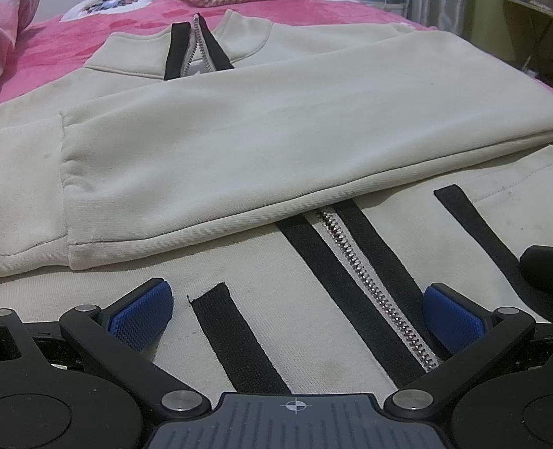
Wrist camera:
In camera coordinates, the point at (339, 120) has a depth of 24 centimetres.
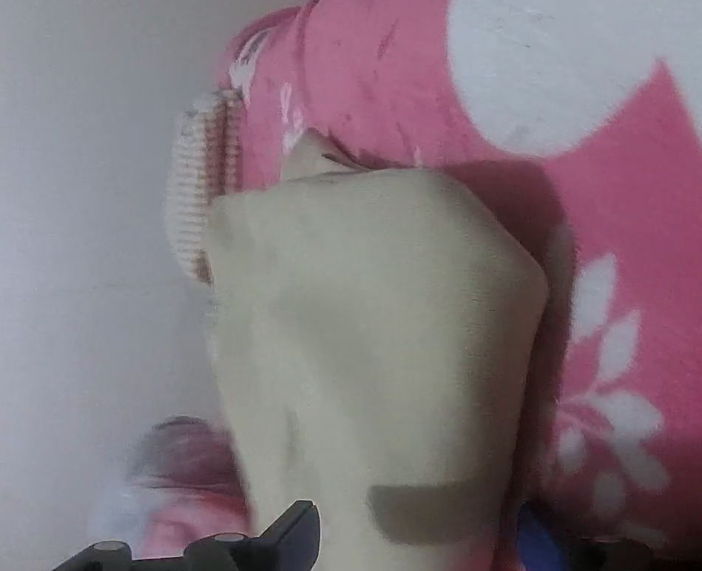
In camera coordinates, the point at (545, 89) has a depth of 11 centimetres.
